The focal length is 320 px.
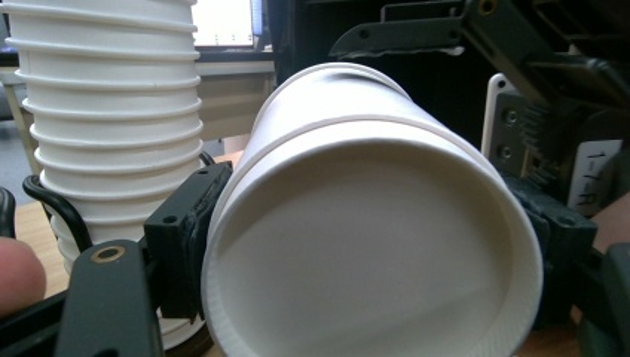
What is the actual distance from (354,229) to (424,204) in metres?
0.016

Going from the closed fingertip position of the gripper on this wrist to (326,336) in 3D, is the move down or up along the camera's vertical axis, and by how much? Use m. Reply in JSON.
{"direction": "down", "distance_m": 0.031}

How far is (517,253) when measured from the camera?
70 millimetres

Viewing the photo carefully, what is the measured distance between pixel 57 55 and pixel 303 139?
0.464ft

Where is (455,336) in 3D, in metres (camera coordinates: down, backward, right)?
(0.038, -0.078, 0.034)

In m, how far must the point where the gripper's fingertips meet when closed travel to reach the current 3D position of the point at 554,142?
0.080

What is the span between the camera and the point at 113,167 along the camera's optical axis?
0.523 feet

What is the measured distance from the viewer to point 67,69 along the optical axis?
142mm

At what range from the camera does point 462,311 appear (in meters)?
0.076

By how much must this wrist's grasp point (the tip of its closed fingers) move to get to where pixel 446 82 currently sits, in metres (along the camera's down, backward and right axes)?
(-0.337, -0.989, 0.442)

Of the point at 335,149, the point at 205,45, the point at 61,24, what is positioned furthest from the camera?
the point at 205,45

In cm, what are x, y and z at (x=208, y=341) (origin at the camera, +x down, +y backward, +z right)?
(11.6, -22.8, -7.5)

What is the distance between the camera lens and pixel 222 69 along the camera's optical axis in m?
1.720

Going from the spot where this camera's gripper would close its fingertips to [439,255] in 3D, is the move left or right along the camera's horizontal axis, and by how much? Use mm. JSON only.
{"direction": "right", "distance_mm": 18}

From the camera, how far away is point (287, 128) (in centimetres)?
7.2

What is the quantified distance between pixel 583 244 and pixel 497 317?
2.5 centimetres

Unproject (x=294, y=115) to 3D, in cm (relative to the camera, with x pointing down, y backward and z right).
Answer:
(-1.5, -7.8, -0.5)

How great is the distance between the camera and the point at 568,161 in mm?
113

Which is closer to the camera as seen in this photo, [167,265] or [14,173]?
[167,265]

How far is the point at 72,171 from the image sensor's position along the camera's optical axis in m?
0.157

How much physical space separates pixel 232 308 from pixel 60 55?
0.141m

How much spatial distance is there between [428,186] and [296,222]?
2.9cm

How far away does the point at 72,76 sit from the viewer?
0.143m

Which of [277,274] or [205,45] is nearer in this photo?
[277,274]

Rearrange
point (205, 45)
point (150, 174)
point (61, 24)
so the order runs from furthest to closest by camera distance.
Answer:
point (205, 45) → point (150, 174) → point (61, 24)

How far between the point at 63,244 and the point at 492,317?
21.4cm
